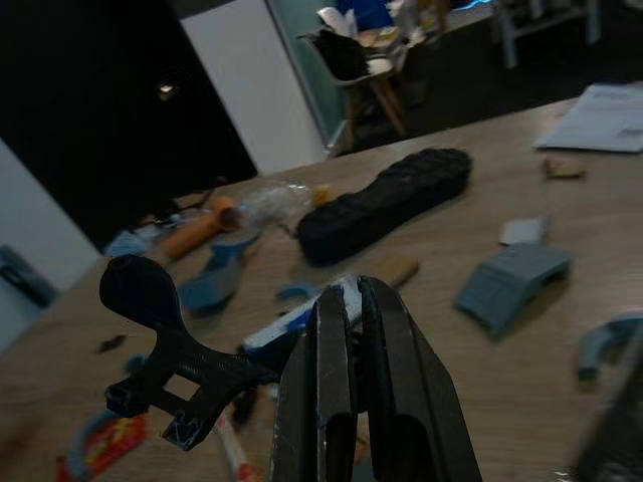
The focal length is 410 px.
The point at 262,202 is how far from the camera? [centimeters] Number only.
53.3
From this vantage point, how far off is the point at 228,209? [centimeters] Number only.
55.3
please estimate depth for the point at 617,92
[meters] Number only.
0.453
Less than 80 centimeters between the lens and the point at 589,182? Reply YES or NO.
YES.
